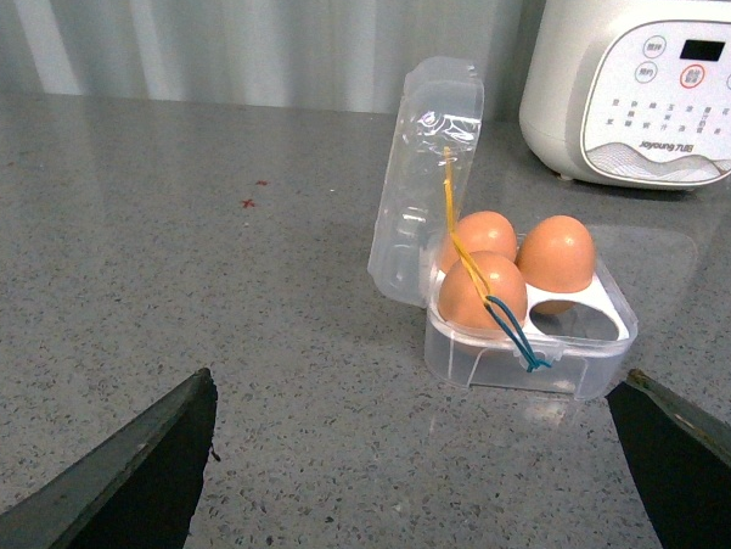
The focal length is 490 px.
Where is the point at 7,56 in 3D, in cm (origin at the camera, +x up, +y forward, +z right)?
(30.4, 68.5, -50.0)

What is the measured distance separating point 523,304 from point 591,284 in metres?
0.062

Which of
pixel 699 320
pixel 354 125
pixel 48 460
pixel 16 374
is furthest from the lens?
pixel 354 125

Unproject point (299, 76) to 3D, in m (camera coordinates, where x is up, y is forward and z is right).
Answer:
(0.275, 0.678, -0.091)

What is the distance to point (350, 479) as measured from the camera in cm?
18.8

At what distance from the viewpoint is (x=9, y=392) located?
0.716ft

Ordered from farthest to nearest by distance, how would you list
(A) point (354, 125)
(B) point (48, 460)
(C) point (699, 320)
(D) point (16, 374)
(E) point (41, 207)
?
(A) point (354, 125) → (E) point (41, 207) → (C) point (699, 320) → (D) point (16, 374) → (B) point (48, 460)

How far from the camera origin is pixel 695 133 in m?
0.410

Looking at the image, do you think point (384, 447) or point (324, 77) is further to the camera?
point (324, 77)

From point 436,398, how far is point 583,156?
0.312m

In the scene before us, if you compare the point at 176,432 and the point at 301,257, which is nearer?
the point at 176,432

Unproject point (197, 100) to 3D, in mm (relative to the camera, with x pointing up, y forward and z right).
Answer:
(250, 702, -241)

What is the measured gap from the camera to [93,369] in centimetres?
23.3

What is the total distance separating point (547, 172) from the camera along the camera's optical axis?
50.8 centimetres

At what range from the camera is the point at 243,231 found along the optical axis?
14.23 inches

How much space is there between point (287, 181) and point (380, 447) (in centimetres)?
30.7

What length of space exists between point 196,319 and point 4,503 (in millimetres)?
117

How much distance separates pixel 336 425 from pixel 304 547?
5.4 centimetres

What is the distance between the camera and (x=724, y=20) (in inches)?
14.62

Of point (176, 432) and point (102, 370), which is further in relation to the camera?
point (102, 370)

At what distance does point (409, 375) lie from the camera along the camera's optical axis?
0.783ft

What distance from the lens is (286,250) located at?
340 mm

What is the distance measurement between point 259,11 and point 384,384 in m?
0.588
